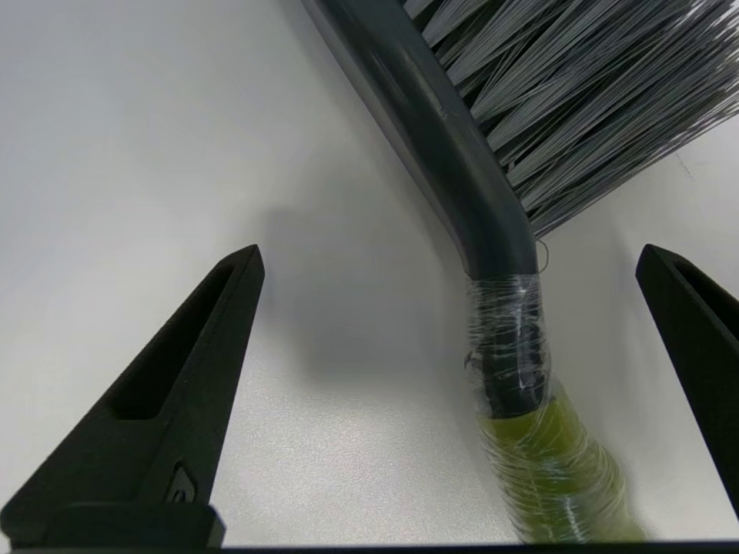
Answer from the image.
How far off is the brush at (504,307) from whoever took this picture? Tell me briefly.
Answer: 106 mm, roughly.
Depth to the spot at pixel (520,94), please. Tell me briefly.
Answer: Maybe 99 mm.
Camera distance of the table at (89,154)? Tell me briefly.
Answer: Maybe 145 mm.
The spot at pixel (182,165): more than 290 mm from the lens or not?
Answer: No
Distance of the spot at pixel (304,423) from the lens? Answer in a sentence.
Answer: It's 139 mm away.
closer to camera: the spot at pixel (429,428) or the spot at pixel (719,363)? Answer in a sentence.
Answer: The spot at pixel (719,363) is closer to the camera.
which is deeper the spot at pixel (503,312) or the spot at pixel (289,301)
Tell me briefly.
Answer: The spot at pixel (289,301), by depth.
